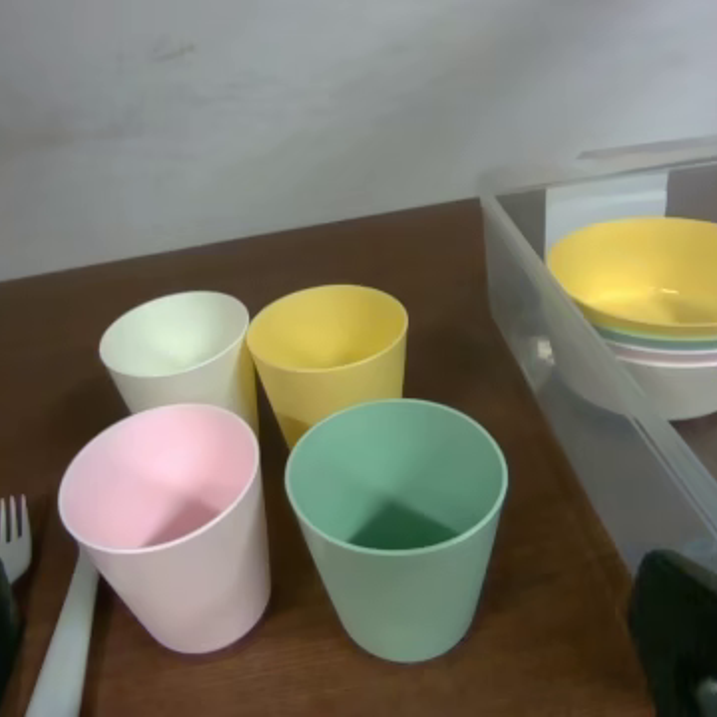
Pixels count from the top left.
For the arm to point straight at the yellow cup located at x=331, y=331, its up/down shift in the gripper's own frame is 2.6 in down.
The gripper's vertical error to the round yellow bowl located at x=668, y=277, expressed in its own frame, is 2.1 in down.
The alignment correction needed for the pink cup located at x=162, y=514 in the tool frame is 2.9 in left and 4.6 in down.
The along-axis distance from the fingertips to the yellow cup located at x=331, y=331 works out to 9.7 in.
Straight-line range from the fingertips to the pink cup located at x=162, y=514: 8.2 in.
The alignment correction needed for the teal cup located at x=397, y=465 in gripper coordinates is 1.1 in right and 3.3 in down.
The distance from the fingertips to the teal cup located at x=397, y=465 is 6.9 in.
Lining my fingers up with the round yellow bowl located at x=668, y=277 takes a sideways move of 8.0 in right.
